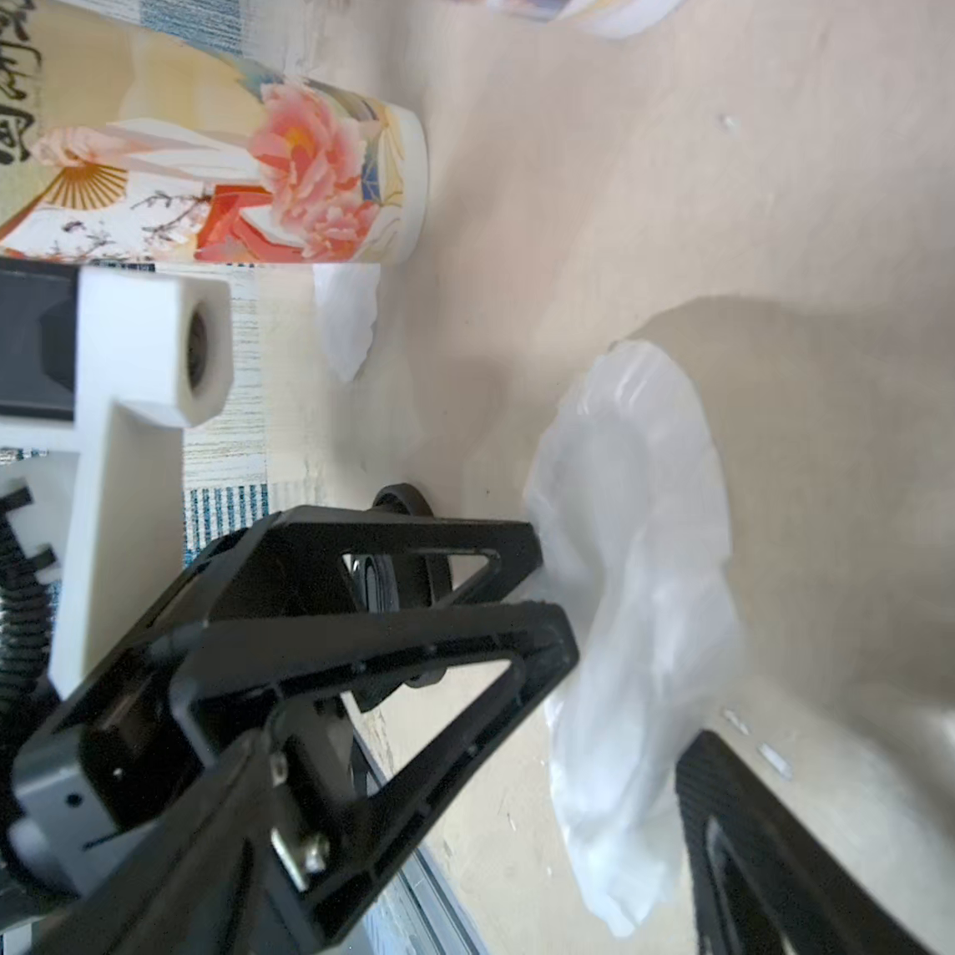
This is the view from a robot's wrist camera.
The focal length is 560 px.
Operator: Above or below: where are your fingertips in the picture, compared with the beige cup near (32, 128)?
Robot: below
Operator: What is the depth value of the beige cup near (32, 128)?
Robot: approx. 164 millimetres
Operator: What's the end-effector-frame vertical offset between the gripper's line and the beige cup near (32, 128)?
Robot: up 92 millimetres
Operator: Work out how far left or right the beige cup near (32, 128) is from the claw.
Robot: left 131 millimetres
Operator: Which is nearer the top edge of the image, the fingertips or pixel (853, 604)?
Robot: pixel (853, 604)
